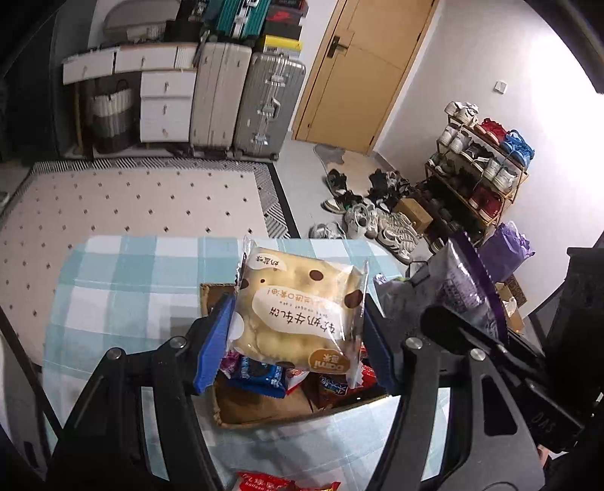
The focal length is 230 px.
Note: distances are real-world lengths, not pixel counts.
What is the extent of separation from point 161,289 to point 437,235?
184.2 centimetres

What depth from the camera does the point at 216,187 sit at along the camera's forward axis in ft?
4.348

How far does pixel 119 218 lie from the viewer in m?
0.964

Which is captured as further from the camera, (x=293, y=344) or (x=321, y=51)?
(x=321, y=51)

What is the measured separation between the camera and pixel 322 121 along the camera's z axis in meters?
2.244

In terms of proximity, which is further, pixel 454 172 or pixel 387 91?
pixel 387 91

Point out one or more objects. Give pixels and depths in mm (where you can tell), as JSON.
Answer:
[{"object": "pale yellow cracker pack", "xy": [298, 313], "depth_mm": 113}, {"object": "red wrapped snack", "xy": [279, 483]}, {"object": "dotted rug", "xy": [132, 199], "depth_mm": 1075}, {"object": "floor", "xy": [305, 182], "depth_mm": 1667}, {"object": "door", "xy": [350, 76], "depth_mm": 1894}, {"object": "blue-and-white checked cloth", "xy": [125, 286], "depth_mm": 334}]

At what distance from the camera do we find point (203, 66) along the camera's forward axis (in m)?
1.103

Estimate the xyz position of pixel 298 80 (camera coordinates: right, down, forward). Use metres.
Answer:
(0.015, -1.046, 1.309)

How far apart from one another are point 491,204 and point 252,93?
5.894ft

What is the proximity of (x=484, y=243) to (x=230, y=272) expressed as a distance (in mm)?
1673

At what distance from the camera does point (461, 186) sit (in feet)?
4.587

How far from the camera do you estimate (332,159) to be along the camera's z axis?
2184mm

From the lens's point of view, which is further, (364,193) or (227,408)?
(364,193)

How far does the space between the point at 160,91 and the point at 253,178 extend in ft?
3.066

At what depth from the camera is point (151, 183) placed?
120.8 centimetres

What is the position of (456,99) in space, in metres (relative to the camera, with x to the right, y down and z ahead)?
(1.518, -1.292, 1.516)

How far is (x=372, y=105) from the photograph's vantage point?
2.230 meters
